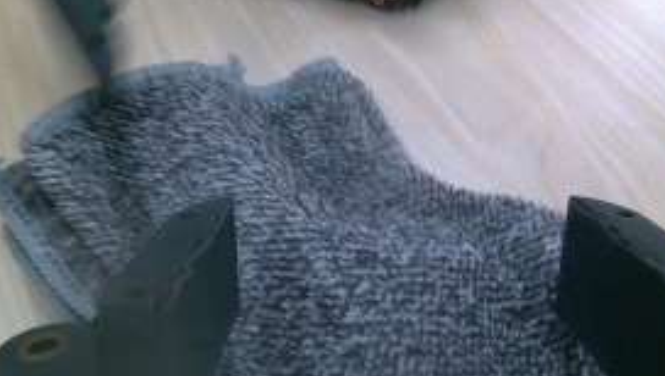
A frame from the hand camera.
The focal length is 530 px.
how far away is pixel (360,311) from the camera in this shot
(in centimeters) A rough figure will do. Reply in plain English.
The distance from the camera to pixel (360,311) is 11 centimeters.

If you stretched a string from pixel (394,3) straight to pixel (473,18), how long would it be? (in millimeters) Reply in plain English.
A string stretched from pixel (394,3) to pixel (473,18) would measure 31 millimeters.

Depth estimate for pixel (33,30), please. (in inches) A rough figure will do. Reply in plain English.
The camera is separated from pixel (33,30) by 9 inches.

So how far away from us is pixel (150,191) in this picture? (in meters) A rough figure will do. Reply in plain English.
Seen from the camera, pixel (150,191) lies at a depth of 0.13 meters.

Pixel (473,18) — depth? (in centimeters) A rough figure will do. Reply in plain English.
The camera is separated from pixel (473,18) by 21 centimeters.

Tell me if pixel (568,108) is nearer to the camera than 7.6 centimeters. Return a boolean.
False

